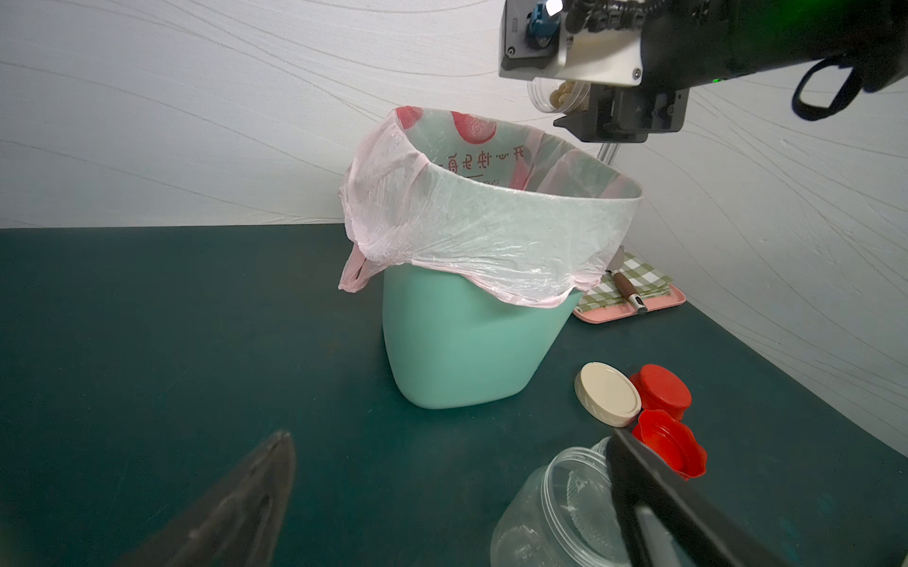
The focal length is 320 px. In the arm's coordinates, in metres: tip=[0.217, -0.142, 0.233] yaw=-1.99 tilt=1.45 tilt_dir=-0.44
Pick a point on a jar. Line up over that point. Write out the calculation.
Jar: pixel (556, 528)
Going straight down, the gripper lands: below the image
Gap right in the image: about 0.091 m
Gap up in the image: about 0.029 m
Image right, in the arm's axes = (cos(yaw), sin(yaw)) = (cos(-1.99), sin(-1.99)) = (-0.407, -0.913)
Image up, in the arm's axes = (-sin(yaw), cos(yaw)) = (0.913, -0.407)
Move = gap right * image right + gap up * image up = 0.091 * (-0.407, -0.913) + 0.029 * (0.913, -0.407) = (-0.011, -0.095) m
Target = tip + move = (0.217, -0.142) + (-0.011, -0.095) = (0.206, -0.237) m
Distance to move = sqrt((-0.011)^2 + (-0.095)^2) = 0.096 m
Lined up to begin with (within 0.02 m)? 0.096 >= 0.02, so no
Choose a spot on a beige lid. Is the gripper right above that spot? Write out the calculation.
Beige lid: pixel (606, 392)
Going straight down, the gripper lands: below the image
Gap right in the image: about 0.251 m
Gap up in the image: about 0.209 m
Image right, in the arm's axes = (cos(yaw), sin(yaw)) = (cos(-1.99), sin(-1.99)) = (-0.407, -0.913)
Image up, in the arm's axes = (-sin(yaw), cos(yaw)) = (0.913, -0.407)
Move = gap right * image right + gap up * image up = 0.251 * (-0.407, -0.913) + 0.209 * (0.913, -0.407) = (0.089, -0.314) m
Target = tip + move = (0.217, -0.142) + (0.089, -0.314) = (0.306, -0.456) m
Distance to move = sqrt(0.089^2 + (-0.314)^2) = 0.326 m
Lined up (within 0.02 m)? 0.326 >= 0.02, so no
